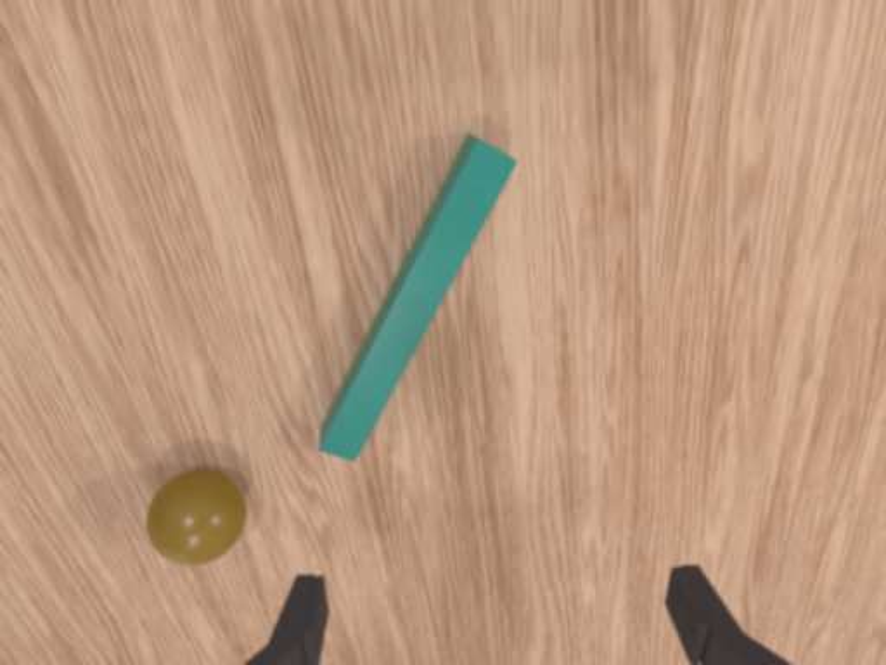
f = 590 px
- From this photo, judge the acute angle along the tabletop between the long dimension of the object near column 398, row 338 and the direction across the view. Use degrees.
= 62
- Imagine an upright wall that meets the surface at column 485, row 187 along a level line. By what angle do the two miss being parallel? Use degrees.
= 90
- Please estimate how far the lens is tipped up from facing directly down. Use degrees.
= 28
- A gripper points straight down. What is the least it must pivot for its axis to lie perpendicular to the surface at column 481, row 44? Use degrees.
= 0
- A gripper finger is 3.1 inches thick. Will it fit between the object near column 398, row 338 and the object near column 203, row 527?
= no
